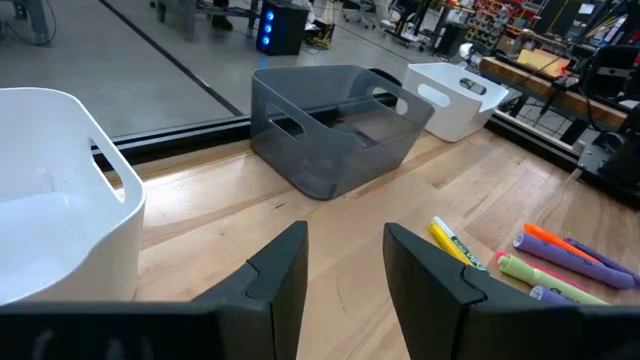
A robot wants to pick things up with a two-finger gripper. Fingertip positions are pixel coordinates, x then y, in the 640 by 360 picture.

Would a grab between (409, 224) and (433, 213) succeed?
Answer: No

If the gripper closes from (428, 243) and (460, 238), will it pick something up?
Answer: Yes

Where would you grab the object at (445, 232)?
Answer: [[427, 215], [475, 272]]

